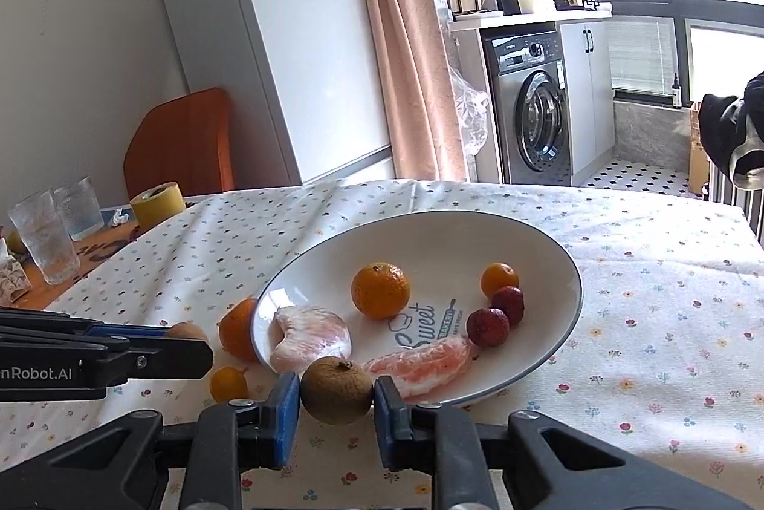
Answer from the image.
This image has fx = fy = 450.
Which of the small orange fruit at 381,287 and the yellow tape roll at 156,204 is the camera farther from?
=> the yellow tape roll
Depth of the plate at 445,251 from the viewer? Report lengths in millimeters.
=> roughly 338 mm
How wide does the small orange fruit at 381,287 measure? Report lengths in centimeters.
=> roughly 3.8 cm
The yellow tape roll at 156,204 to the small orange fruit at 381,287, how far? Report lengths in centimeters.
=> roughly 44.9 cm
